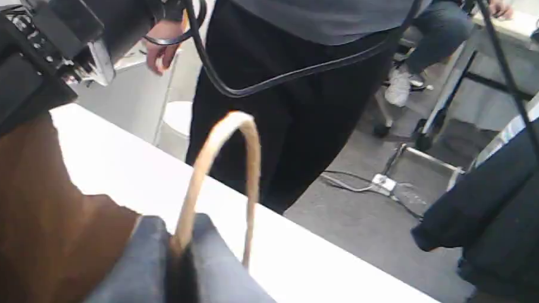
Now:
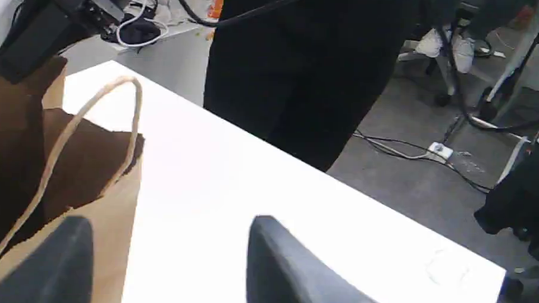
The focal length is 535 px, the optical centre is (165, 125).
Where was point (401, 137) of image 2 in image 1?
[346, 168]
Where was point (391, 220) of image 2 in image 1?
[390, 287]
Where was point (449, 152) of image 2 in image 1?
[392, 183]
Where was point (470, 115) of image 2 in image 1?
[407, 146]
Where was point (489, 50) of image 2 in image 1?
[423, 84]
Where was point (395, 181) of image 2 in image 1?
[344, 215]
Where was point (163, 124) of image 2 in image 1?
[132, 178]
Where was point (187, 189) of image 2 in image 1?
hidden
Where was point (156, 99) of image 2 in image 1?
[121, 148]
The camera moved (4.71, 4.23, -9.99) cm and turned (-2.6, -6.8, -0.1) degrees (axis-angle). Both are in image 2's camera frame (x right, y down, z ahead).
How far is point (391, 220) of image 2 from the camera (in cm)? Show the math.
In image 1: (390, 287)
Lens distortion: small
Corrected for the turn = (390, 287) rotated by (2.6, 6.8, 0.1) degrees = (465, 270)
Shift in x = 465 - 391 = 74 px
Pixels from centre = 465 - 165 = 300 px
Depth = (focal length * move right - pixels from centre * move ahead) / shift = (535 * 4.71 - 300 * (-9.99)) / 74 = (2519.85 - (-2997)) / 74 = 5516.85 / 74 = 74.6 cm
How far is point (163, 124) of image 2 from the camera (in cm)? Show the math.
In image 1: (132, 178)
Lens distortion: small
Corrected for the turn = (132, 178) rotated by (2.6, 6.8, 0.1) degrees = (196, 154)
Shift in x = 196 - 163 = 33 px
Pixels from centre = 196 - 165 = 31 px
Depth = (focal length * move right - pixels from centre * move ahead) / shift = (535 * 4.71 - 31 * (-9.99)) / 33 = (2519.85 - (-309.69)) / 33 = 2829.54 / 33 = 85.7 cm
